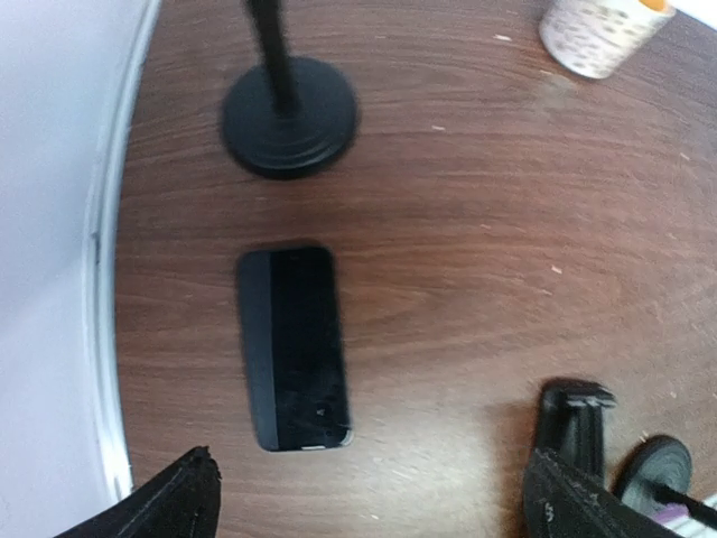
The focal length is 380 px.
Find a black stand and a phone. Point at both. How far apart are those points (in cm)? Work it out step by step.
Black stand: at (289, 120), depth ≈ 26.9 cm
Phone: at (287, 286), depth ≈ 26.4 cm
Gap in the image plane ≈ 12.8 cm
Depth gap = 26.9 − 26.4 = 0.5 cm
Distance = √(gap in the image plane² + depth gap²) = √(12.8² + 0.5²) = 12.8 cm
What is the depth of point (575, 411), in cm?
25.1
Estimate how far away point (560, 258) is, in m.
0.289
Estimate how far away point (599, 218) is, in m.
0.296
